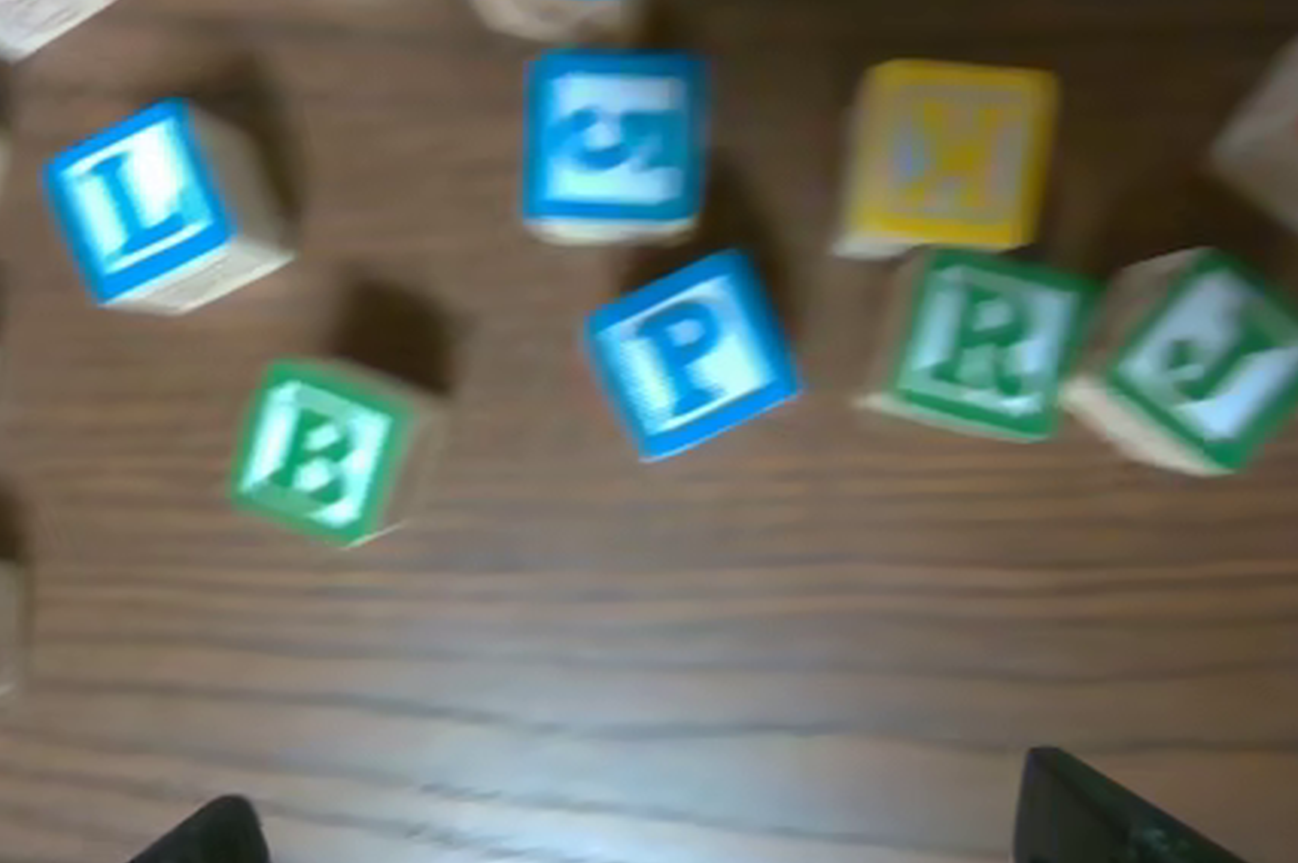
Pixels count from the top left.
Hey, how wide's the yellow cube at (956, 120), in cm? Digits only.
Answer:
3.4
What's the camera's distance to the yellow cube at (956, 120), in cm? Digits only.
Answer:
17.3
